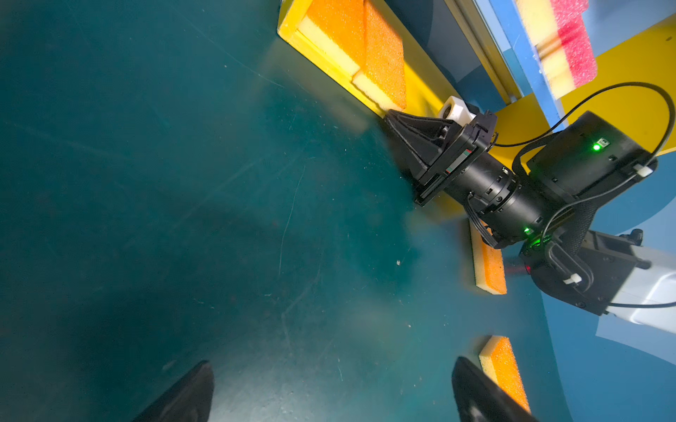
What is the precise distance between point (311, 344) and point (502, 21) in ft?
0.949

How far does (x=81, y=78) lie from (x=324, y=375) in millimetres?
213

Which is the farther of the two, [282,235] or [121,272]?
[282,235]

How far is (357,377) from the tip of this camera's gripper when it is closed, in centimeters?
11.2

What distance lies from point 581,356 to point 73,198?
2.902 feet

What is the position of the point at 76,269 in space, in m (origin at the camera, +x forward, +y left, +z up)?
(0.104, 0.113, -0.016)

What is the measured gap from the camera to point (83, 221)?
10.9 cm

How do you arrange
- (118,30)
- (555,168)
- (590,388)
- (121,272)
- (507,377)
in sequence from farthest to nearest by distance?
(590,388)
(507,377)
(555,168)
(118,30)
(121,272)

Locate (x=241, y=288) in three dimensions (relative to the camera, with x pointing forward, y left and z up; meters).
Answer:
(0.146, 0.056, -0.033)

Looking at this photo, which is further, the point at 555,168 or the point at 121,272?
the point at 555,168

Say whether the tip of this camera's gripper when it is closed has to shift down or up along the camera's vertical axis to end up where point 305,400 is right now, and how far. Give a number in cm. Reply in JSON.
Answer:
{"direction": "down", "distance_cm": 5.4}

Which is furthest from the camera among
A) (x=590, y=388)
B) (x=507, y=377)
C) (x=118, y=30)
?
(x=590, y=388)

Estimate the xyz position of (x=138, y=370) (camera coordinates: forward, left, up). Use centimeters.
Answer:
(11.0, 9.1, -6.0)

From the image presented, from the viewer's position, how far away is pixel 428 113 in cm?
35.2

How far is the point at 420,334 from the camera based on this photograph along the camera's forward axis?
9.87 inches

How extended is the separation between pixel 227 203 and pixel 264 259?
1.61 inches

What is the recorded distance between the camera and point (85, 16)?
0.126m

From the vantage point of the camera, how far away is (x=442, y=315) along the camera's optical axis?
28.6 centimetres

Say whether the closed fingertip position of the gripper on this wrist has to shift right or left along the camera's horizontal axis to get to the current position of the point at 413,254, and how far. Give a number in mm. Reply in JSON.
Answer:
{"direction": "right", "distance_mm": 95}

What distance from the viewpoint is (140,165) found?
0.415 feet

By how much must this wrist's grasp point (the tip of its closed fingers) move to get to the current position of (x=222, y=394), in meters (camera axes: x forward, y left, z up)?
(0.035, 0.059, -0.032)

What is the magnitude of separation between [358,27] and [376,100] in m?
0.065

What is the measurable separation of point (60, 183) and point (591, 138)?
34.6 centimetres

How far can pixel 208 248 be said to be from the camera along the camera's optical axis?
139mm

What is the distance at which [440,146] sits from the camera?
0.766 feet

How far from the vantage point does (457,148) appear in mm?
219

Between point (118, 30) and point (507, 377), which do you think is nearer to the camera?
point (118, 30)
